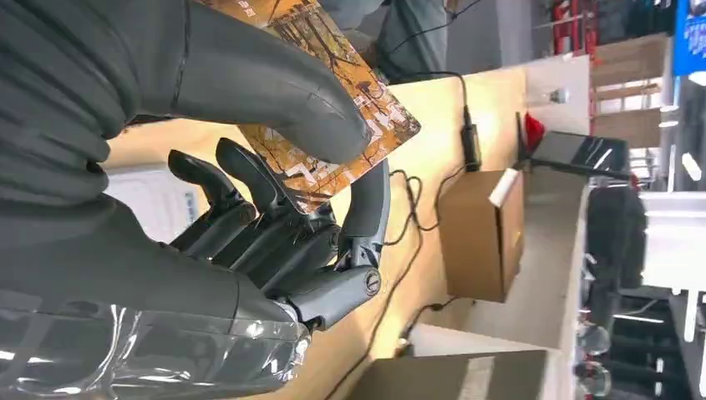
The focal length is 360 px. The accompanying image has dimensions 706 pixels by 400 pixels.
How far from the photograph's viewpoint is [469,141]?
33.63 inches

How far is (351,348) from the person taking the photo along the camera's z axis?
19.74 inches

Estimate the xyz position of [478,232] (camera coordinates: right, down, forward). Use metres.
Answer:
(0.248, 0.064, 0.714)

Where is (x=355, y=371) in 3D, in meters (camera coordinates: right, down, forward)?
(0.004, 0.245, 0.511)

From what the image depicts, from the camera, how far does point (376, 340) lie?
556 mm

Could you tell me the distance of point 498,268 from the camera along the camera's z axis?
0.72 metres

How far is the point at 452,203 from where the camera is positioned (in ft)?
2.38

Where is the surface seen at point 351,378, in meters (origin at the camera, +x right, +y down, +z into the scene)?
(-0.002, 0.249, 0.500)

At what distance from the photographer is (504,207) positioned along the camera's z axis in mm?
682

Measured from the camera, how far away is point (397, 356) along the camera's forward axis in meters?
0.61

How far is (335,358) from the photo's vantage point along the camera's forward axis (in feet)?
1.55

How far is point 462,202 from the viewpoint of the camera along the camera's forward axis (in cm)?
71.5
